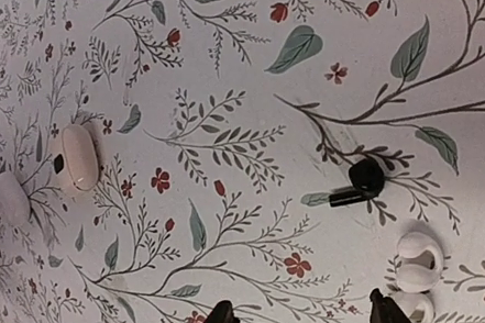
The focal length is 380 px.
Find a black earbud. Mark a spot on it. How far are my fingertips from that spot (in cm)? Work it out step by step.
Where the fingertips would meet: pixel (304, 315), depth: about 9.3 cm
Black earbud: pixel (367, 178), depth: about 16.8 cm
Ahead = object depth - fingertip depth = 16.8 - 9.3 = 7.5 cm
Right of the fingertips: about 3.0 cm
Down from the fingertips: about -2.7 cm
Distance = sqrt(ahead^2 + right^2 + down^2) = sqrt(7.5^2 + 3.0^2 + (-2.7)^2) = 8.5 cm
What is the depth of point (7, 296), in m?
0.344
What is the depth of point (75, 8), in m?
0.287
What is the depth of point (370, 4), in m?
0.180
